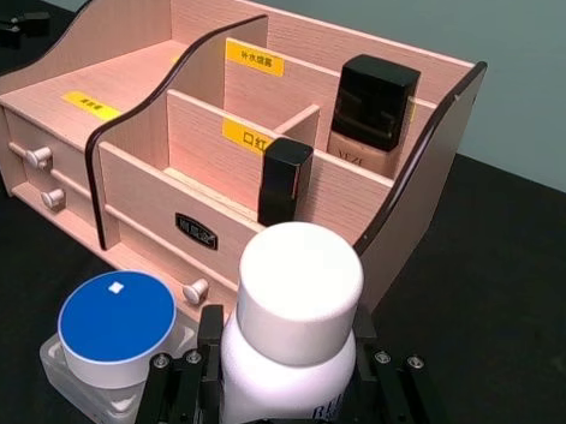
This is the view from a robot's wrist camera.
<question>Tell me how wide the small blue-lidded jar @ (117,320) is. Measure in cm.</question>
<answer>Best guess: 5.1cm.</answer>
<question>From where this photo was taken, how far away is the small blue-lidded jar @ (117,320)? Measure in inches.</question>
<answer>That's 8.6in.</answer>
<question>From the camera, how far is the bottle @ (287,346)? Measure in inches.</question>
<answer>4.8in from the camera.</answer>
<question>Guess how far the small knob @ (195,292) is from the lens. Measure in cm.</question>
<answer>Somewhere near 27.3cm.</answer>
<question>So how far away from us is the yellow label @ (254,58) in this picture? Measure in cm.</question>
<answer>About 32.8cm.</answer>
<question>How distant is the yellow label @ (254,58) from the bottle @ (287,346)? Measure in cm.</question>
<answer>Around 24.1cm, point to point.</answer>
